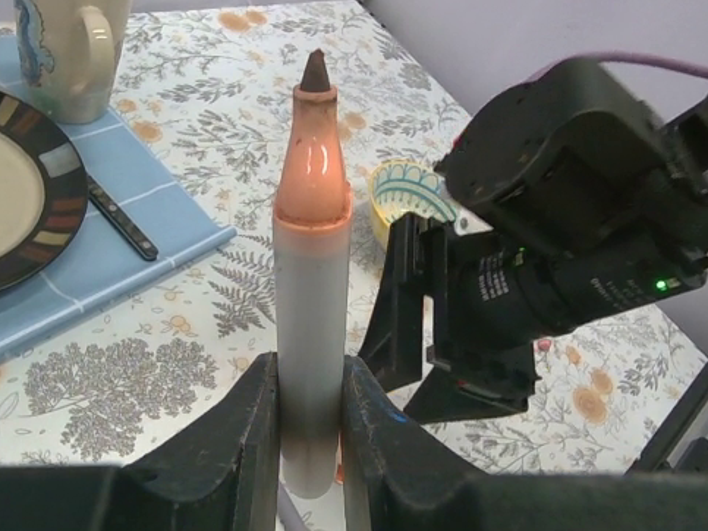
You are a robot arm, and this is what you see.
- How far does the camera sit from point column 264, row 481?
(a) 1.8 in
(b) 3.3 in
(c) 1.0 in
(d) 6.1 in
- (b)
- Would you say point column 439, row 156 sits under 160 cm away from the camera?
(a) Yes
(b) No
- (a)
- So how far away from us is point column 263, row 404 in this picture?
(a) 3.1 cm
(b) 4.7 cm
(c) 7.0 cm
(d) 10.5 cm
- (d)
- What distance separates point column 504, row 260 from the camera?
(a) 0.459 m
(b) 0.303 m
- (b)
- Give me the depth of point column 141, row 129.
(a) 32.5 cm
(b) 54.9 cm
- (b)
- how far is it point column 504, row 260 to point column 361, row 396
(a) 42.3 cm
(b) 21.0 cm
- (b)
